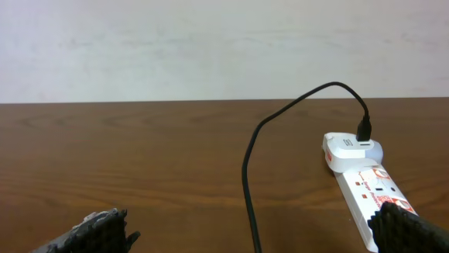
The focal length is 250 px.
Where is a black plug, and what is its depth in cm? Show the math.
Pixel: (364, 132)
Edges: (362, 140), (366, 116)
Size in pixels = sqrt((366 - 362)^2 + (140 - 116)^2) = 24 px
Actual size ≈ 3.3 cm
Distance = focal length * actual size / size in pixels = 250 * 3.3 / 24 = 34.4 cm
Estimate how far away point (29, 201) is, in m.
0.348
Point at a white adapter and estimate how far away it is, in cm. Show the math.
Pixel: (353, 156)
Edges: (344, 196), (388, 175)
Size in pixels = sqrt((388 - 344)^2 + (196 - 175)^2) = 49 px
Actual size ≈ 6.5 cm
Distance = focal length * actual size / size in pixels = 250 * 6.5 / 49 = 33.2 cm
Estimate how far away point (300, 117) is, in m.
0.521
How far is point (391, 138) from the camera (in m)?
0.441
